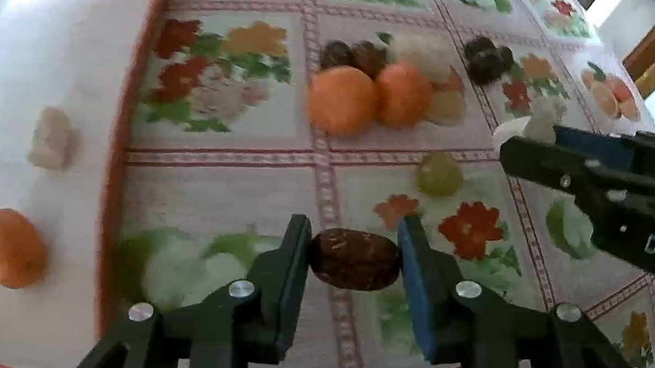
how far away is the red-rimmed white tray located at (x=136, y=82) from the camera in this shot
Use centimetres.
15.8
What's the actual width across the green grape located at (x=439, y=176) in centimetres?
2.6
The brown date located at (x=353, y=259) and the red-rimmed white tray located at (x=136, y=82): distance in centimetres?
14.7
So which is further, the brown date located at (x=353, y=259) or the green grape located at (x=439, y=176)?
green grape
